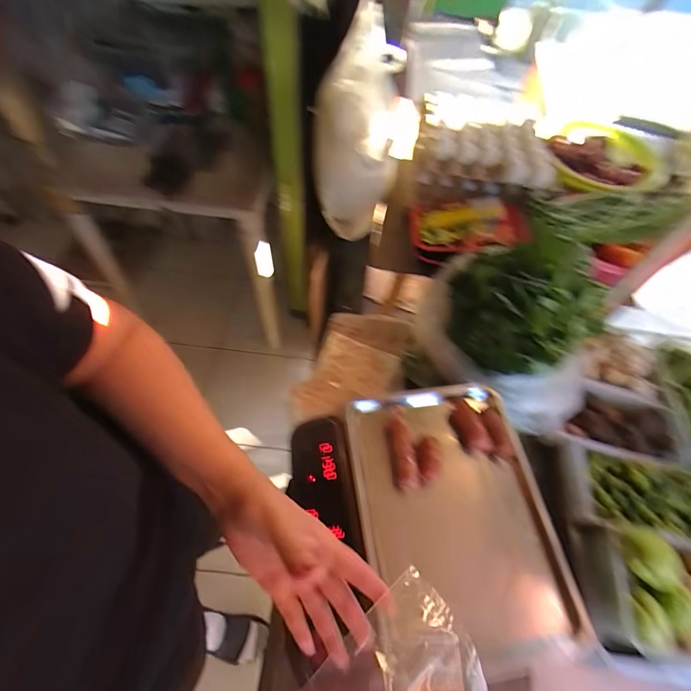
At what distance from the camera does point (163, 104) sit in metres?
1.20

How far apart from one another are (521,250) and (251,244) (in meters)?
0.73

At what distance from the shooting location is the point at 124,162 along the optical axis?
3.686 feet

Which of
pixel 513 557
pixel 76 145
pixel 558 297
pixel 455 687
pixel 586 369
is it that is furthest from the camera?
pixel 76 145

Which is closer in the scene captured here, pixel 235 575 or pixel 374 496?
pixel 374 496

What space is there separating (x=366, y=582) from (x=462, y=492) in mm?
236

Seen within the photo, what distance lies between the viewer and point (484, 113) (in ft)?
2.93

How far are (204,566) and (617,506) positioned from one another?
1087 mm

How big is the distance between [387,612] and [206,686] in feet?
3.34

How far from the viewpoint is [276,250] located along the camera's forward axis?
1393 mm

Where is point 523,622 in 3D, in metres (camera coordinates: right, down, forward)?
(0.204, 0.319, 0.427)

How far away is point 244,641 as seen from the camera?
1015 mm

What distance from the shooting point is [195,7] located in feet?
3.41

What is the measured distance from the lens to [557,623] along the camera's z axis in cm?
42.0

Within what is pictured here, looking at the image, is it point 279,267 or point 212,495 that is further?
point 279,267

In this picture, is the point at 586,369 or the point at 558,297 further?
the point at 586,369

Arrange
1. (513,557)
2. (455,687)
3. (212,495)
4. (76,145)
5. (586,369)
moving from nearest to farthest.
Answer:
1. (455,687)
2. (212,495)
3. (513,557)
4. (586,369)
5. (76,145)

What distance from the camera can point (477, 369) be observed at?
0.59 m

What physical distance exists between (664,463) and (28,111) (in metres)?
1.90

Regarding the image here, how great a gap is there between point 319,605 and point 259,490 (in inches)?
4.57

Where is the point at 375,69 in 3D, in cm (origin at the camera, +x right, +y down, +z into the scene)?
(6.2, -57.7, 77.8)

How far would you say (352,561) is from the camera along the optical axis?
322 millimetres

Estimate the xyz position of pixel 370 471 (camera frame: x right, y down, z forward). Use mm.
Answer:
(35, 176, 518)
